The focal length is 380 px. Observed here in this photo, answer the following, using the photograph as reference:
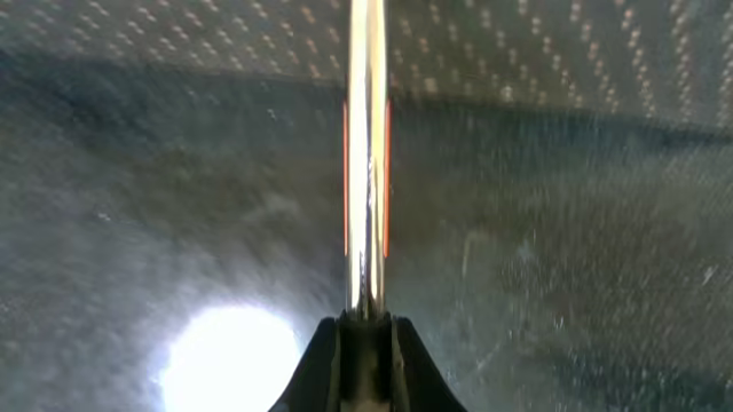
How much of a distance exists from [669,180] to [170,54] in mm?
352

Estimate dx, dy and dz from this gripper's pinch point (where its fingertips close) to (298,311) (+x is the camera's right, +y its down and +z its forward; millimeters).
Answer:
(-43, 36, 144)

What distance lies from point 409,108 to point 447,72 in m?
0.036

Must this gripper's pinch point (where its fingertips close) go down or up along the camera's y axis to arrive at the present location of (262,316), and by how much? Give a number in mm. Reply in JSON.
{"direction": "down", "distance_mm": 39}

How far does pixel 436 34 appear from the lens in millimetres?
199

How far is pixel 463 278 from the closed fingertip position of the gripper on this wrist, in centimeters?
16.3

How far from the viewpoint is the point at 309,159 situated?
253 mm

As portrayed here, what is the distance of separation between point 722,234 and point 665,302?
6.2cm

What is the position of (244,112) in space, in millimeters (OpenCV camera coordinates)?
(-82, -67, 256)

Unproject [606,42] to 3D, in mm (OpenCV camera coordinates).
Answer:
(123, -85, 189)

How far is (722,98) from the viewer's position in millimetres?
226

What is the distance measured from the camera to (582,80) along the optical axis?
0.732ft

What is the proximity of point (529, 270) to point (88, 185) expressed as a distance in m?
0.300

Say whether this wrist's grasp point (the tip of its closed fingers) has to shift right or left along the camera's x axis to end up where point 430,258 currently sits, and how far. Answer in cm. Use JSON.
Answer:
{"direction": "right", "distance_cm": 4.3}

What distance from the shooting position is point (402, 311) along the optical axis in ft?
0.802

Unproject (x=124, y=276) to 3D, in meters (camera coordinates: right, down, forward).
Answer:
(-0.156, 0.043, 0.243)

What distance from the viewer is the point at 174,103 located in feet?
0.842

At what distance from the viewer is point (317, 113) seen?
25.7cm

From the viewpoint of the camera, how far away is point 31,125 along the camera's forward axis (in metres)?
0.252

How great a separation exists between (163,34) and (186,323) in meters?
0.183

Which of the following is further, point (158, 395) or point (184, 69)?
point (184, 69)

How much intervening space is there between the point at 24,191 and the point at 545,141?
352 mm

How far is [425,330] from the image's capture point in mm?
244
